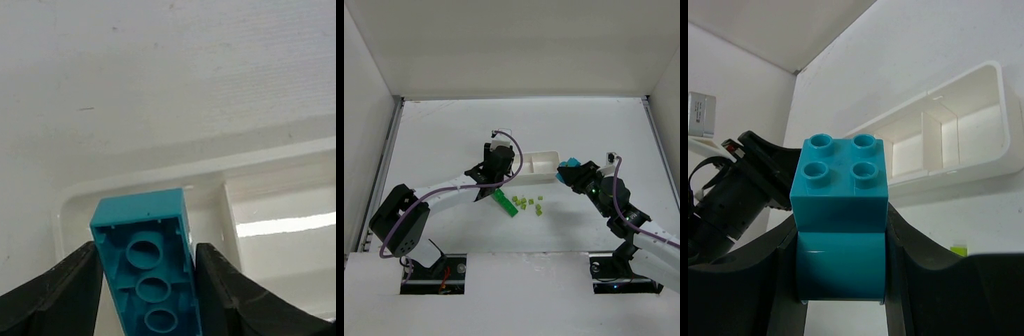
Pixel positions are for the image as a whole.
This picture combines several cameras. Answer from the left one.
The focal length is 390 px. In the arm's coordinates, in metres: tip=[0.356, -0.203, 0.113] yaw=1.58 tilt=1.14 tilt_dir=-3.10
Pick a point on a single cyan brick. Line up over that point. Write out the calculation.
Single cyan brick: pixel (148, 281)
Spot straight below the gripper: (154, 250)
Gap right in the image: about -0.002 m
Gap up in the image: about -0.011 m
Image right, in the arm's axes = (cos(yaw), sin(yaw)) = (cos(1.58), sin(1.58)) = (-0.009, 1.000)
Image up, in the arm's axes = (-sin(yaw), cos(yaw)) = (-1.000, -0.009)
Move = gap right * image right + gap up * image up = -0.002 * (-0.009, 1.000) + (-0.011) * (-1.000, -0.009) = (0.011, -0.002) m
Target = tip + move = (0.356, -0.203) + (0.011, -0.002) = (0.367, -0.205) m
Length of the move = sqrt(0.011^2 + (-0.002)^2) = 0.011 m
Already lined up (within 0.02 m)? 0.011 < 0.02, so yes
